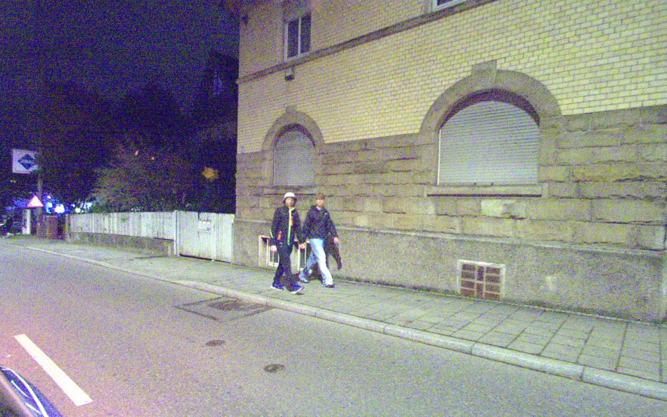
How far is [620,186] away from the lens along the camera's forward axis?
4916mm

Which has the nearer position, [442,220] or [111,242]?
[442,220]

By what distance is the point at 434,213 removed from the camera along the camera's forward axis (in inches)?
263

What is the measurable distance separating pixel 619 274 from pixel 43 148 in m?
33.7

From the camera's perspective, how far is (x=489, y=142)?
6.24 meters

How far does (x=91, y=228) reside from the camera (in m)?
19.0

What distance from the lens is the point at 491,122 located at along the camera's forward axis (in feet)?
20.4

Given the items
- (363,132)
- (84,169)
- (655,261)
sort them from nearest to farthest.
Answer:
(655,261)
(363,132)
(84,169)

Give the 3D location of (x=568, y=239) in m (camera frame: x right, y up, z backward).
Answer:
(3.28, -0.42, -5.27)

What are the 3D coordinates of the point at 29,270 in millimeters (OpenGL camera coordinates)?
(-8844, -1746, -11090)

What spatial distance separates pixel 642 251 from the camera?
4.71 meters

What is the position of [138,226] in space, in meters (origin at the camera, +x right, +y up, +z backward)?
(-7.68, -0.68, -15.03)

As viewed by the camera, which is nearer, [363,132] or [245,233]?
[363,132]

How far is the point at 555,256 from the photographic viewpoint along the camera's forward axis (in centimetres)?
533

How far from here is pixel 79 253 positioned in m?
15.0

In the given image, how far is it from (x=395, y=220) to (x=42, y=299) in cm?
666

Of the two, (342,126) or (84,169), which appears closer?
(342,126)

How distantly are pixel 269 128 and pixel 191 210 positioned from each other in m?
7.11

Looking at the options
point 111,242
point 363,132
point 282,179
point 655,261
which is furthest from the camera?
point 111,242

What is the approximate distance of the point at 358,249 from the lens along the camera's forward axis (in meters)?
7.68

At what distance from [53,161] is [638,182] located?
1282 inches

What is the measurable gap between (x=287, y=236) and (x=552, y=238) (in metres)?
4.25

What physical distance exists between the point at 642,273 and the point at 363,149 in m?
4.84
